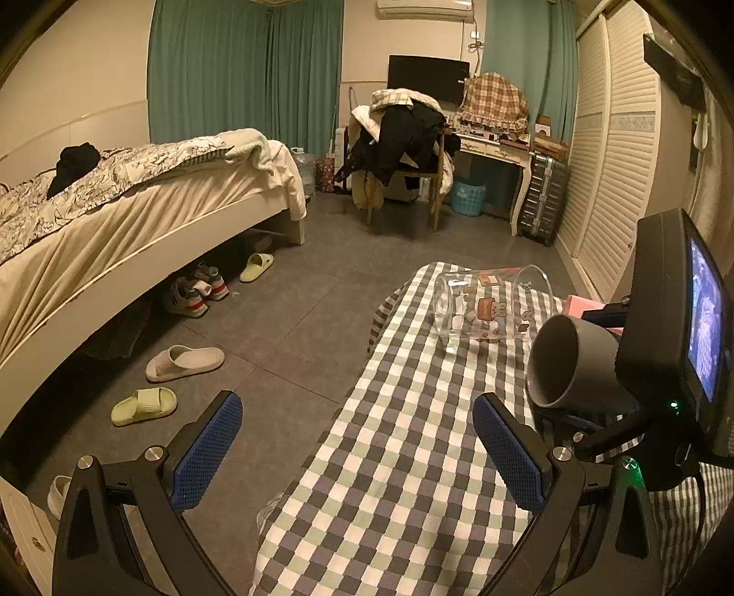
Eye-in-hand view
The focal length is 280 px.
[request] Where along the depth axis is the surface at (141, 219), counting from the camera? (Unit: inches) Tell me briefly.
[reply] Relative to the camera, the surface at (141, 219) sits at a depth of 26 inches.
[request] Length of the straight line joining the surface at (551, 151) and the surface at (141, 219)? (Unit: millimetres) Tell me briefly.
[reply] The Euclidean distance from the surface at (551, 151) to the surface at (141, 219) measures 2492 millimetres.
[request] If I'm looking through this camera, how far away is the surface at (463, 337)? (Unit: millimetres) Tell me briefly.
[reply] From where the picture was taken, the surface at (463, 337) is about 226 millimetres away.
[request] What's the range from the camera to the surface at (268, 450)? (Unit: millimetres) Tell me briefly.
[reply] The distance between the lens and the surface at (268, 450) is 636 millimetres.
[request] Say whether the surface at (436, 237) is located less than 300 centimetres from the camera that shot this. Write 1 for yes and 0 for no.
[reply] 1
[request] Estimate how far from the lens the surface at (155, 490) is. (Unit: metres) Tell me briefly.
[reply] The estimated depth of the surface at (155, 490) from the camera is 0.05 metres.
